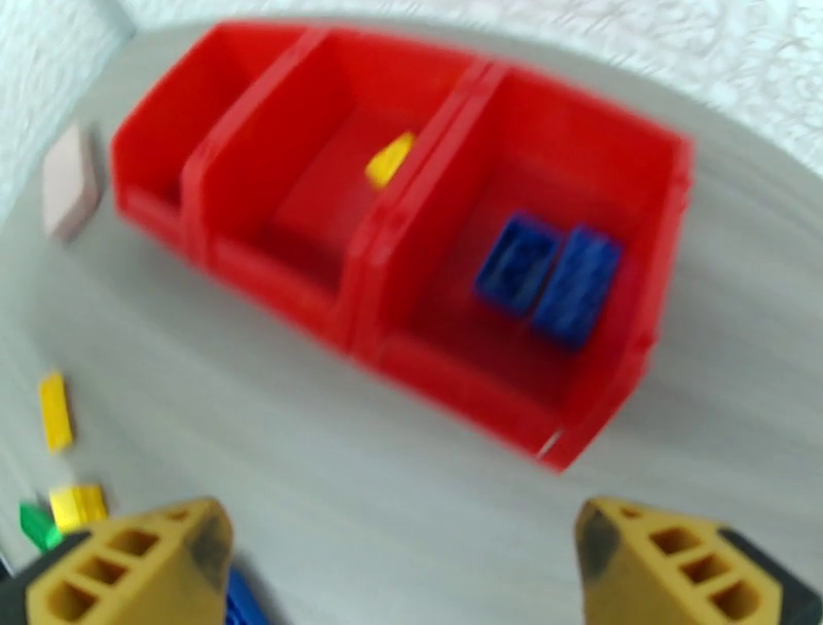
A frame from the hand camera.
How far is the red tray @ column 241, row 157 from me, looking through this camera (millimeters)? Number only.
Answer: 226
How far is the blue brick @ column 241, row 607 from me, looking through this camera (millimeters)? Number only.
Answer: 188
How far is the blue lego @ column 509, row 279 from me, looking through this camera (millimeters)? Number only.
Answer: 226
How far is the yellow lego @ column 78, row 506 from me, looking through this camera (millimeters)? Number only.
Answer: 210
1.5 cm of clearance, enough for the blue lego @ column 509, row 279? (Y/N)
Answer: N
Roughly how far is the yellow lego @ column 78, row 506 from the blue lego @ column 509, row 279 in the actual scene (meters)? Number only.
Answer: 0.332
